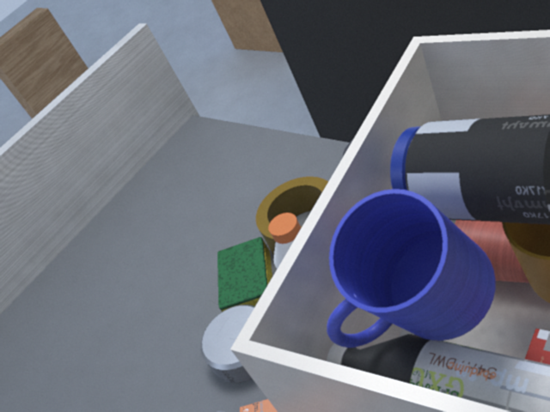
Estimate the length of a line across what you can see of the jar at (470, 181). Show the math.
Real size ≈ 8.1 cm
Endpoints: (470, 119), (470, 220)
Size in the image = 220 - 119 = 101 px
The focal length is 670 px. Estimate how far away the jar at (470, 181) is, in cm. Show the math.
Depth = focal length * real size / size in the image = 670 * 8.1 / 101 = 53.7 cm
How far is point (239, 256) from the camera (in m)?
0.838
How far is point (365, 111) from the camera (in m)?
1.331
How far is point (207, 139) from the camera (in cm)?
111.0
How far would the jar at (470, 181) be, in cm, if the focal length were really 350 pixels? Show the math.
Depth = focal length * real size / size in the image = 350 * 8.1 / 101 = 28.1 cm
